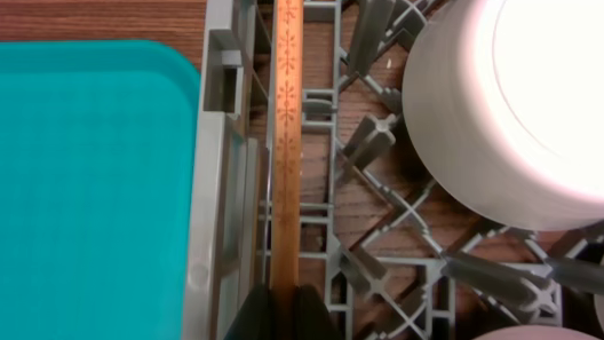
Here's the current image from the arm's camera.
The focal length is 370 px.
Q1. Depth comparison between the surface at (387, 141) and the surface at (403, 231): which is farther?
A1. the surface at (403, 231)

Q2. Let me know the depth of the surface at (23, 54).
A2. approx. 8.6 in

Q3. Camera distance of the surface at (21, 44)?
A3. approx. 8.5 in

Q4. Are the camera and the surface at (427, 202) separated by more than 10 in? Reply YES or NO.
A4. NO

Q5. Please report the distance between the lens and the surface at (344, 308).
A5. approx. 7.5 in

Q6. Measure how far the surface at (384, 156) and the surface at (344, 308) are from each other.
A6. approx. 3.4 in

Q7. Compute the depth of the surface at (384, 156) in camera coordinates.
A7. approx. 8.5 in

